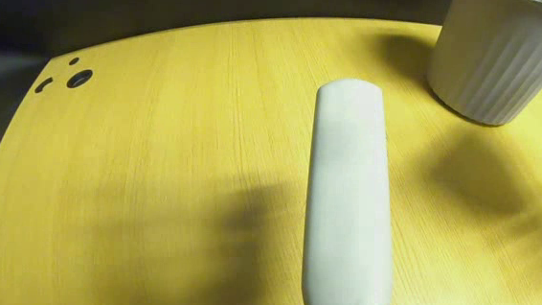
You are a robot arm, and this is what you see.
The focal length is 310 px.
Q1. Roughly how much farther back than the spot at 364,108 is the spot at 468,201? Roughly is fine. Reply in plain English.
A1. The distance from the camera to the spot at 468,201 minus the distance to the spot at 364,108 comes out to 14 centimeters.

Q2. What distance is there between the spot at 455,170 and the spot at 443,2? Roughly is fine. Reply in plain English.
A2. distance from the spot at 455,170 to the spot at 443,2 is roughly 45 centimeters

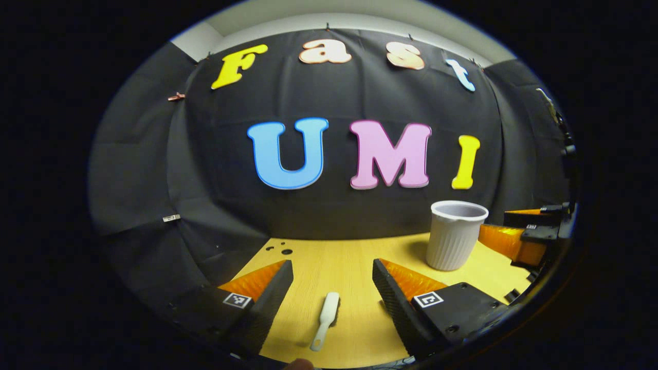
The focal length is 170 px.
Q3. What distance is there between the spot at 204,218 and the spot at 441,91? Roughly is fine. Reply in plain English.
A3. distance from the spot at 204,218 to the spot at 441,91 is roughly 127 centimeters

